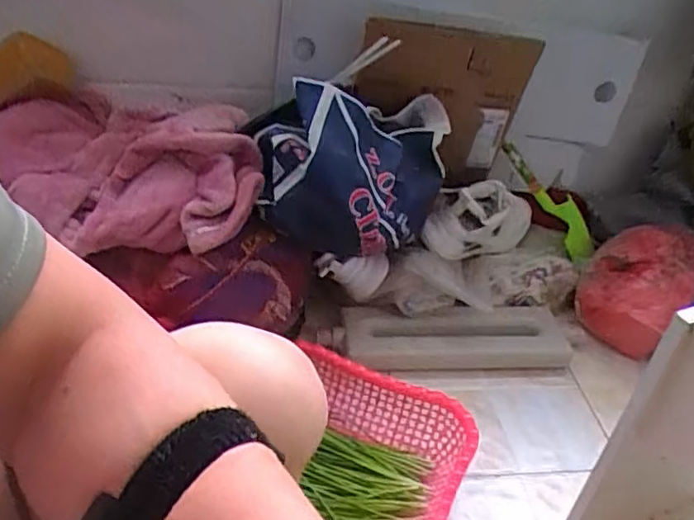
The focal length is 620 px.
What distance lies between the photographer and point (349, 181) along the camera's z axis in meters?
0.769

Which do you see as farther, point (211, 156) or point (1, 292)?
point (211, 156)

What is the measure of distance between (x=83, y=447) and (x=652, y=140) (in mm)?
1152

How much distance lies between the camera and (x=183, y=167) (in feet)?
2.642

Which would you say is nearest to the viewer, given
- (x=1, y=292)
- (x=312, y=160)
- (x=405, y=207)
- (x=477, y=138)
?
(x=1, y=292)

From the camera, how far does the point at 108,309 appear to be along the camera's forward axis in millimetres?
265

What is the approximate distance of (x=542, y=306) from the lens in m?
1.013

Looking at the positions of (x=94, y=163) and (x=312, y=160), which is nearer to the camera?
(x=312, y=160)

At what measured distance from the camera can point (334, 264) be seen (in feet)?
3.027

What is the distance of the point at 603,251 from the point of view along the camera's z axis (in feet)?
3.284

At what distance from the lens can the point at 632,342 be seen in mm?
953

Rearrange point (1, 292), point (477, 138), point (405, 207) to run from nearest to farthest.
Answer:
point (1, 292) < point (405, 207) < point (477, 138)

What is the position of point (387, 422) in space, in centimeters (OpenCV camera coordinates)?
(5.5, 22.1, 84.1)

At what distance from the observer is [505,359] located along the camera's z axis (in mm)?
951

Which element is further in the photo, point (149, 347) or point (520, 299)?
point (520, 299)

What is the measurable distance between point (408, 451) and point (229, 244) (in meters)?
0.368

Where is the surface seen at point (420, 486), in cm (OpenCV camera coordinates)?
(9.0, 28.0, 76.4)

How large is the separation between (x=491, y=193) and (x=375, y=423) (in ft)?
1.282

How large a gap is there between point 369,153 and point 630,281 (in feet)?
1.564

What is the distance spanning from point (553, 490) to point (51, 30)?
3.153 ft

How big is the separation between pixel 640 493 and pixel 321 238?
54.9cm

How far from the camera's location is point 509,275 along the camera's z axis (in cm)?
100.3

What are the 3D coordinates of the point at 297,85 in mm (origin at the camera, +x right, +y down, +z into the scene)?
(-60, -213, 752)
